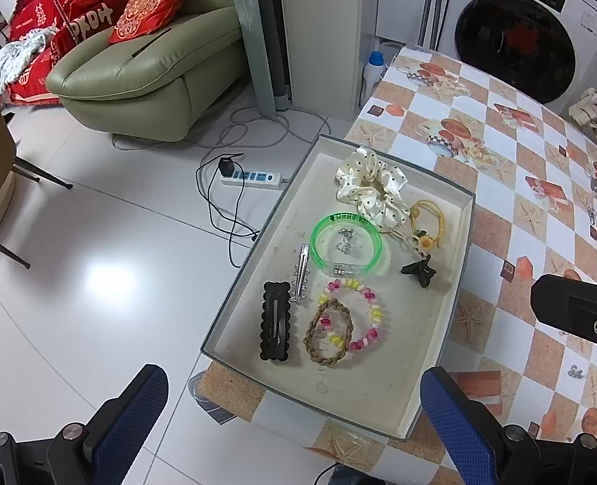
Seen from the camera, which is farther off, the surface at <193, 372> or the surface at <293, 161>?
The surface at <293, 161>
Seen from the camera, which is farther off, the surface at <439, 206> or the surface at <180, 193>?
The surface at <180, 193>
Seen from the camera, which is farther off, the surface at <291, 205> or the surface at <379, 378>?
The surface at <291, 205>
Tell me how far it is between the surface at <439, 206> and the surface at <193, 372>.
Approx. 801 mm
